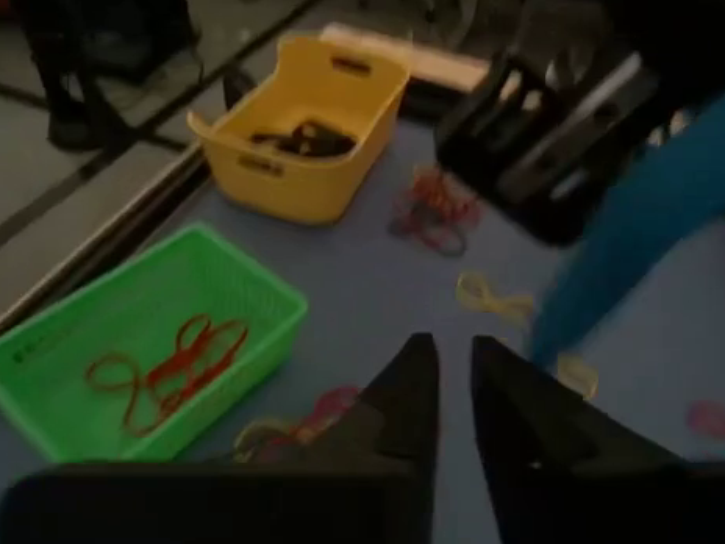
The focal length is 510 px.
Operator: Relative to the camera, is the spot at pixel <511, 193> farther off than the spot at pixel <355, 297>? Return a boolean.
Robot: False
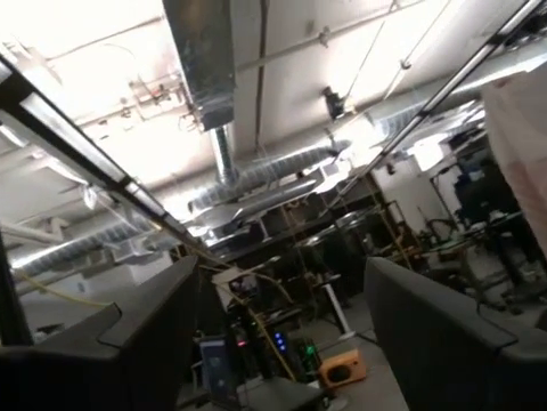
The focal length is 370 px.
Operator: Relative to the camera, is the spot at pixel <244, 177> farther off than the spot at pixel <293, 66>? Return a boolean.
Robot: True
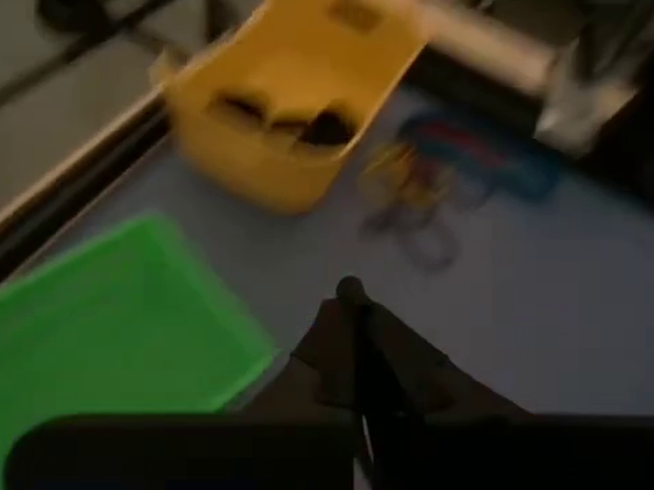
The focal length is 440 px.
Operator: Relative to the camera, is the spot at pixel <484, 42> farther off than the spot at pixel <47, 300>? Return a boolean.
Robot: True
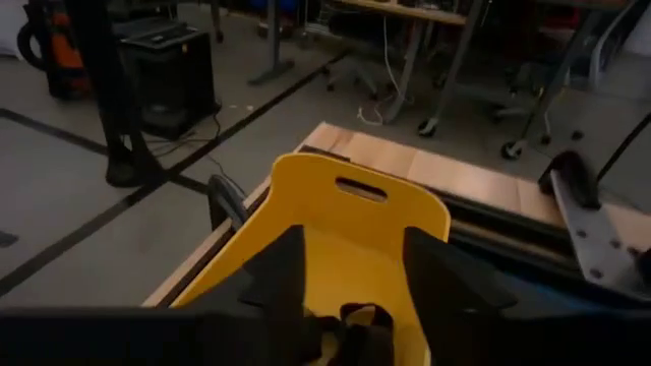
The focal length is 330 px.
Operator: Relative to the camera, is the spot at pixel <455, 66> farther off than the spot at pixel <338, 52>? Return a boolean.
Robot: False
